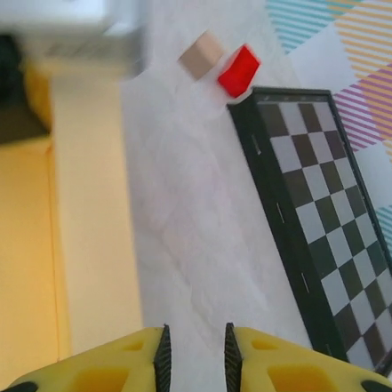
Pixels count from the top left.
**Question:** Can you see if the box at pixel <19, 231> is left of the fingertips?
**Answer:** yes

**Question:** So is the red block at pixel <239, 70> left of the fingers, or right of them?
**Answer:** right

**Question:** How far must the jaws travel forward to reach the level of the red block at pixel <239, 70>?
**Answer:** approximately 14.3in

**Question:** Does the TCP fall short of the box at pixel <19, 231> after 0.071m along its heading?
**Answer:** yes

